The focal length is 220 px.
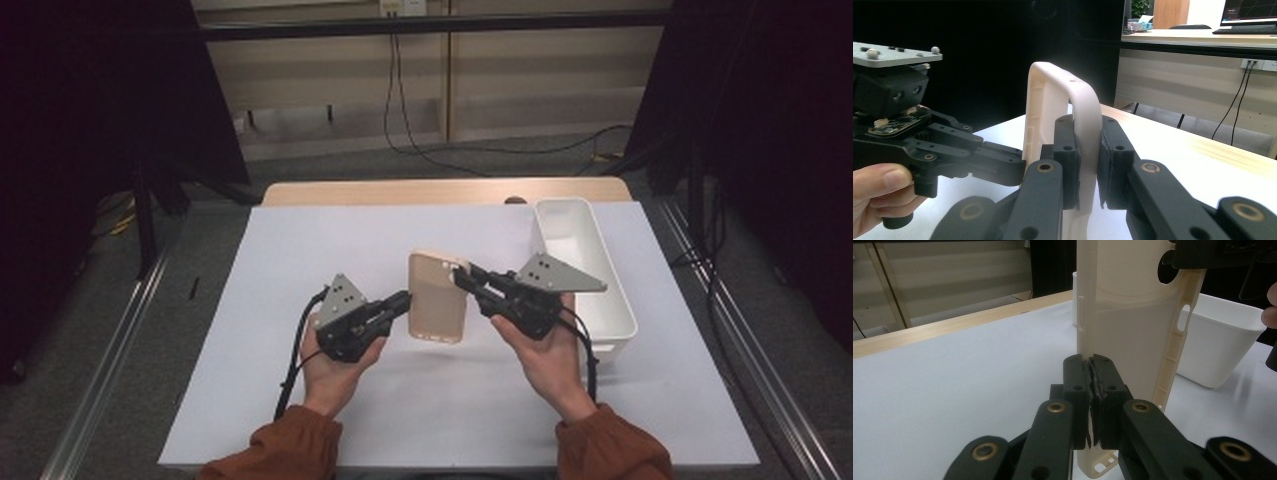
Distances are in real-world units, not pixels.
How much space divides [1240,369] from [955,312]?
5.069 ft

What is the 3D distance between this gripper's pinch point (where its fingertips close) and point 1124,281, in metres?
0.057

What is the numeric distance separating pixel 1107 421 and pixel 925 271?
1.499 m

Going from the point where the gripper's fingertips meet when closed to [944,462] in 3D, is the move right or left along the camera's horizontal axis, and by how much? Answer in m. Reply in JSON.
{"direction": "left", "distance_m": 0.114}

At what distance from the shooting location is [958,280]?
1.376 m

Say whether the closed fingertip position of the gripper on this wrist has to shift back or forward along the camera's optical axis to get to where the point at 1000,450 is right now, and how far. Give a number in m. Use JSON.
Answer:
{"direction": "back", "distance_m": 0.056}

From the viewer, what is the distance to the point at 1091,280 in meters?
0.087

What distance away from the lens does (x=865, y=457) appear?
0.184 meters

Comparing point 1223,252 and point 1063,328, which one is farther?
point 1063,328

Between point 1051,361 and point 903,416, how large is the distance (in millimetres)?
185

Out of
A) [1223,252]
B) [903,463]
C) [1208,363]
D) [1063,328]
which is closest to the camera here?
[1223,252]

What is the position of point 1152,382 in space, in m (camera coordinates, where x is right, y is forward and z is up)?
(0.077, 0.191, -0.020)

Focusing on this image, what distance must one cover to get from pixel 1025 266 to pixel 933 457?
5.644 feet

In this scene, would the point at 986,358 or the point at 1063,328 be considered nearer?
the point at 986,358

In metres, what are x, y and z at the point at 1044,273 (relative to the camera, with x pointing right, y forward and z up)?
(-0.129, 1.340, 0.537)

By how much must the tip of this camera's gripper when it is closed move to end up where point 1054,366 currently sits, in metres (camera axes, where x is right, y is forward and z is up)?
(-0.025, 0.197, -0.001)

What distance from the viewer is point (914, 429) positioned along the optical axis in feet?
0.689

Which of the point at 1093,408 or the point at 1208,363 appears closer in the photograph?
the point at 1093,408

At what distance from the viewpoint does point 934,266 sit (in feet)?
4.082

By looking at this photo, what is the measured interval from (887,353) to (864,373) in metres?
0.045

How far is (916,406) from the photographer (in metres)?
0.232

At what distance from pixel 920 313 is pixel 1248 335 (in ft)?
5.049

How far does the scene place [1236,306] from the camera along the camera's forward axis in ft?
0.994

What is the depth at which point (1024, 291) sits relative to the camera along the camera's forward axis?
5.892ft

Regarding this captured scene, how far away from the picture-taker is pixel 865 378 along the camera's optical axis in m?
0.258

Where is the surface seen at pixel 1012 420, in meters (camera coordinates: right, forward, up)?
(-0.056, 0.228, -0.063)

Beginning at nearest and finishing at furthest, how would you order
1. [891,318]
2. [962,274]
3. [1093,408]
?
1. [1093,408]
2. [891,318]
3. [962,274]
